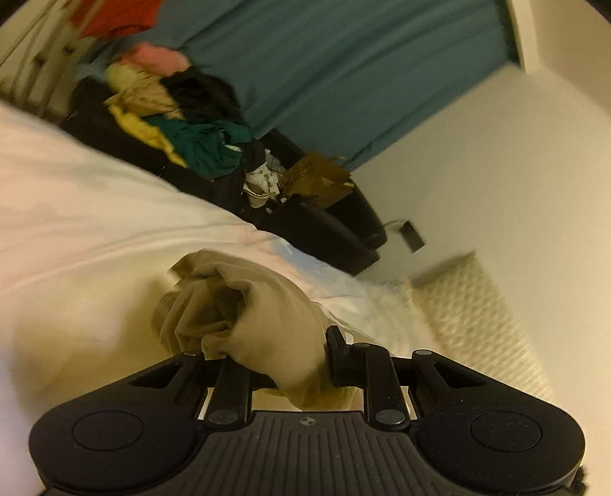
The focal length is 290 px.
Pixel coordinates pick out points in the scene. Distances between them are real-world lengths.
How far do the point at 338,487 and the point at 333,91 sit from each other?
1.611m

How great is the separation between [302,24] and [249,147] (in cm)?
67.7

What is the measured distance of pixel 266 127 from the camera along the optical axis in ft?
4.397

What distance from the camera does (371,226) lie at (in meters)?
1.486

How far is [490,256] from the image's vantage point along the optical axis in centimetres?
116.4

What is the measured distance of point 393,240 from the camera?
1504mm

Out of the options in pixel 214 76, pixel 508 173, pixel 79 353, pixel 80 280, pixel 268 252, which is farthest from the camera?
pixel 508 173

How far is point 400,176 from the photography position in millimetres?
1591

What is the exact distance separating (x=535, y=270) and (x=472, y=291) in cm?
36.8

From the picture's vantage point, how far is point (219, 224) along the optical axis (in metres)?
0.501

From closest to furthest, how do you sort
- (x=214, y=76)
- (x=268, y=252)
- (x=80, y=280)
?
(x=80, y=280) → (x=268, y=252) → (x=214, y=76)

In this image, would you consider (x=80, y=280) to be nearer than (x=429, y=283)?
Yes

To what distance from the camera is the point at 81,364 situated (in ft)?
0.625

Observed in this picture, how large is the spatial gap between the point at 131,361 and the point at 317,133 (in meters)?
1.571

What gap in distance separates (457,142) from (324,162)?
0.827m

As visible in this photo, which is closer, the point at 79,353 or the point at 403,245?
the point at 79,353

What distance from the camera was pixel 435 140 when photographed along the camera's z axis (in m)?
1.511

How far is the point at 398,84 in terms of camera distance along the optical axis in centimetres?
137.3

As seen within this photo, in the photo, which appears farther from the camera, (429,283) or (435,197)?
(435,197)

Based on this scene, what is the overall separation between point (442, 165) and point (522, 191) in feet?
1.628

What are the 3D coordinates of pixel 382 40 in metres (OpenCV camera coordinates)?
(0.369, -1.153, 1.092)

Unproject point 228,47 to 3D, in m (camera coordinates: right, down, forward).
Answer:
(-0.359, -0.947, 0.940)

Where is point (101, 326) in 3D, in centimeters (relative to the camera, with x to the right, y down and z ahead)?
(-21.5, 6.4, 23.0)
